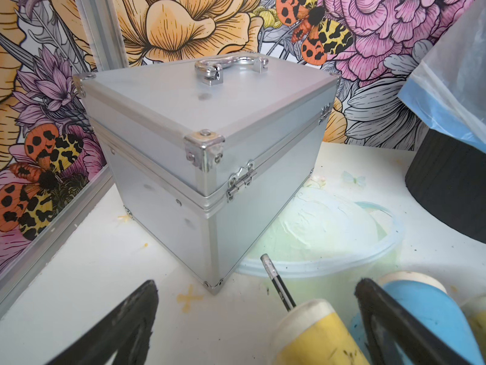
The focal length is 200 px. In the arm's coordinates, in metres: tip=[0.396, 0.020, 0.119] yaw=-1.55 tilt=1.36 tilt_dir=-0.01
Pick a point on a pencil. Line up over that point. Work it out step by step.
Pencil: at (278, 284)
Going straight down, the gripper lands at: (245, 360)
Error right in the picture ≈ 0.019 m
Error up in the picture ≈ 0.028 m
Picture right, in the arm's axes = (cos(yaw), sin(yaw)) = (cos(-1.55), sin(-1.55)) = (0.021, -1.000)
Picture up, in the arm's axes = (-sin(yaw), cos(yaw)) = (1.000, 0.021)
Move = error right · picture right + error up · picture up = 0.019 · (0.021, -1.000) + 0.028 · (1.000, 0.021) = (0.028, -0.018) m
Goal = tip + move = (0.396, 0.020) + (0.028, -0.018) = (0.424, 0.002) m
Distance to move = √(0.028² + (-0.018)²) = 0.033 m
Lined up before the move (within 0.02 m)? 0.033 ≥ 0.02, so no
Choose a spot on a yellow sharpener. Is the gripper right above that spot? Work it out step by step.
Yellow sharpener: at (316, 335)
Going straight down, the gripper lands at: (245, 360)
Error right in the picture ≈ 0.034 m
Error up in the picture ≈ -0.007 m, ignoring height (the point only appears above the landing spot because of the viewpoint)
Picture right, in the arm's axes = (cos(yaw), sin(yaw)) = (cos(-1.55), sin(-1.55)) = (0.021, -1.000)
Picture up, in the arm's axes = (-sin(yaw), cos(yaw)) = (1.000, 0.021)
Move = error right · picture right + error up · picture up = 0.034 · (0.021, -1.000) + (-0.007) · (1.000, 0.021) = (-0.006, -0.034) m
Goal = tip + move = (0.396, 0.020) + (-0.006, -0.034) = (0.390, -0.014) m
Distance to move = √((-0.006)² + (-0.034)²) = 0.035 m
Lined up (within 0.02 m)? 0.035 ≥ 0.02, so no
